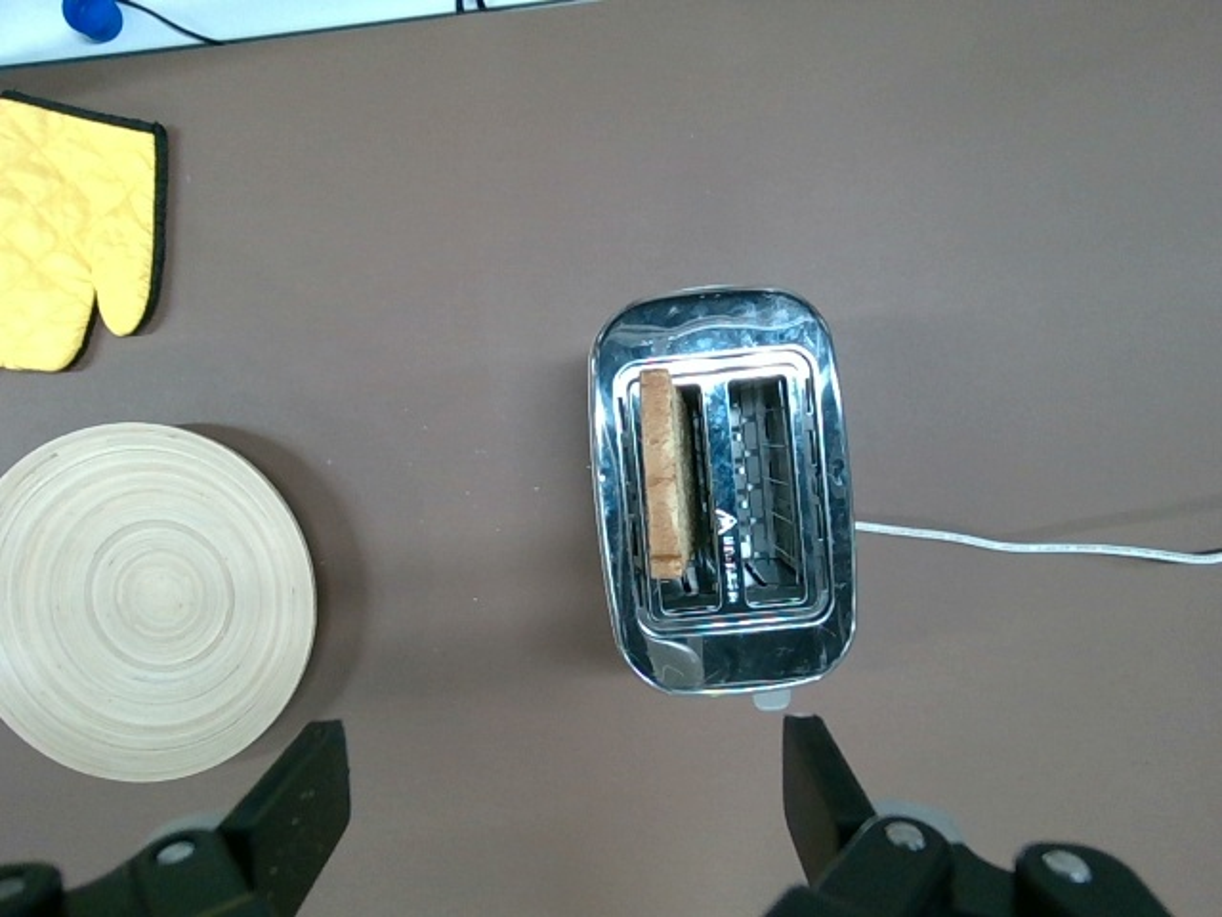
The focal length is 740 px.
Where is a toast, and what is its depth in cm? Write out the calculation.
Position in the image: (663, 472)
Endpoints: (659, 369), (672, 578)
Apparent span = sqrt((672 - 659)^2 + (578 - 369)^2) = 209 px
Physical span: about 11.5 cm
Distance = focal length * physical span / apparent span = 740 * 11.5 / 209 = 40.7 cm
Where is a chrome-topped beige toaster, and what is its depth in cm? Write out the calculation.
Position in the image: (720, 501)
Endpoints: (707, 288), (738, 692)
Apparent span = sqrt((738 - 707)^2 + (692 - 288)^2) = 405 px
Physical span: about 24.6 cm
Distance = focal length * physical span / apparent span = 740 * 24.6 / 405 = 44.9 cm
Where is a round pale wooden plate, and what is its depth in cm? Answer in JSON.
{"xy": [144, 595], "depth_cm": 63.5}
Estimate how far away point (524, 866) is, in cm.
64.4
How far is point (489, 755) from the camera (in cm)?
64.2
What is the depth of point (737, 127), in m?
0.617
